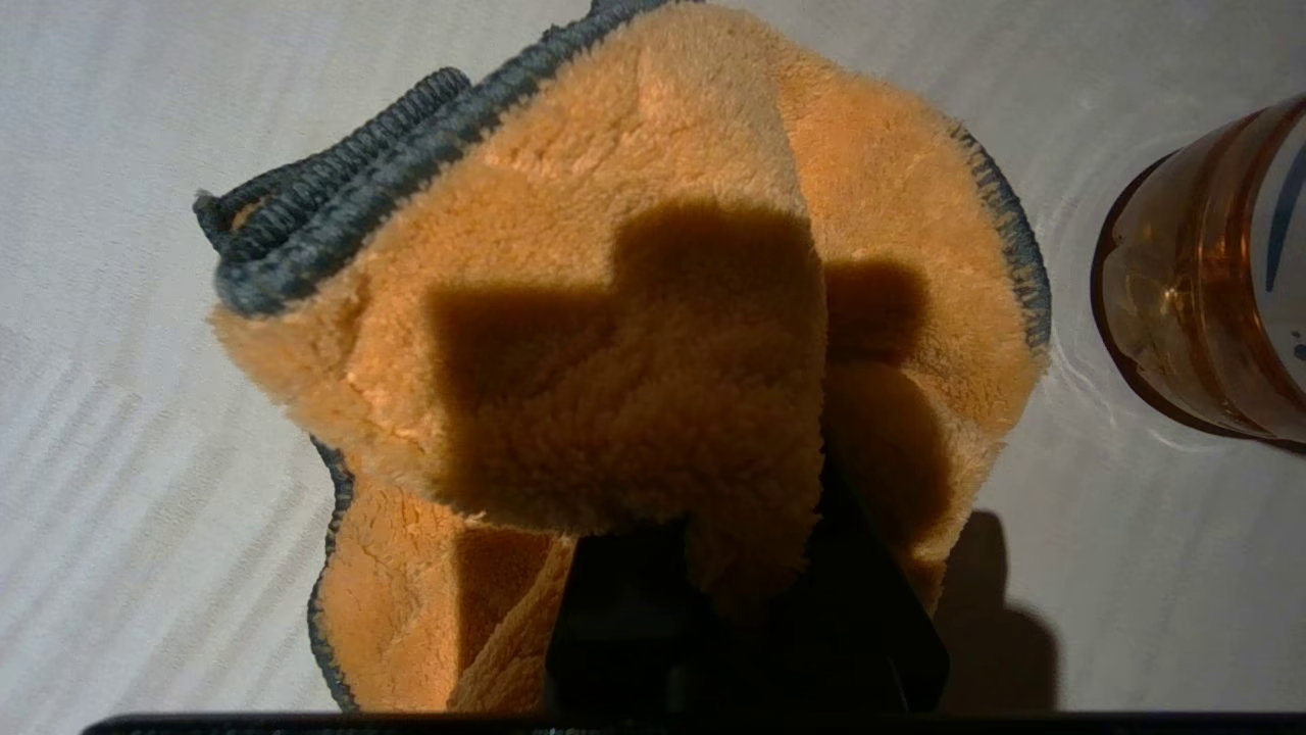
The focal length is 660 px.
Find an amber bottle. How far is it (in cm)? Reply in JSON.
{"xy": [1203, 277], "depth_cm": 12.0}
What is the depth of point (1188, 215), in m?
0.12
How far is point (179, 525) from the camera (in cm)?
14.9
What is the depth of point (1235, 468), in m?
0.15
